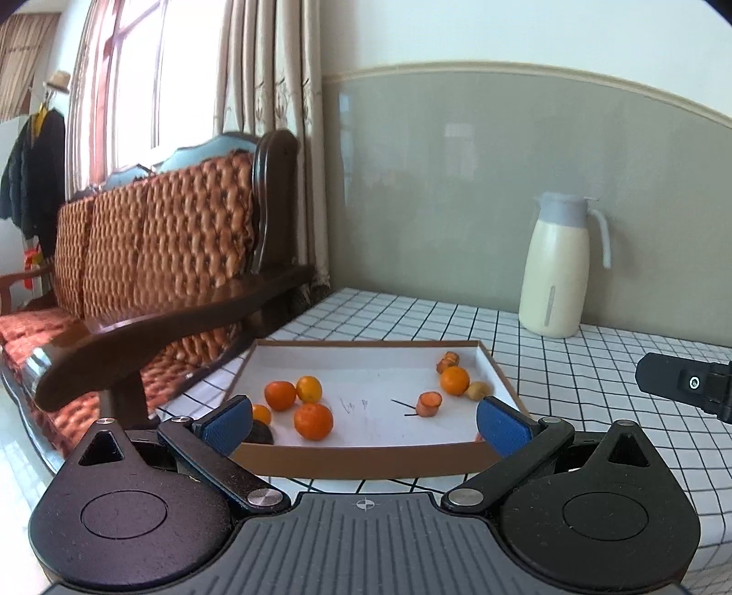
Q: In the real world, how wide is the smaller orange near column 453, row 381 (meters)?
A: 0.038
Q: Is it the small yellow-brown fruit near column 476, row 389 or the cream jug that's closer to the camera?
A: small yellow-brown fruit
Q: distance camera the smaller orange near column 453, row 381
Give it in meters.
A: 0.423
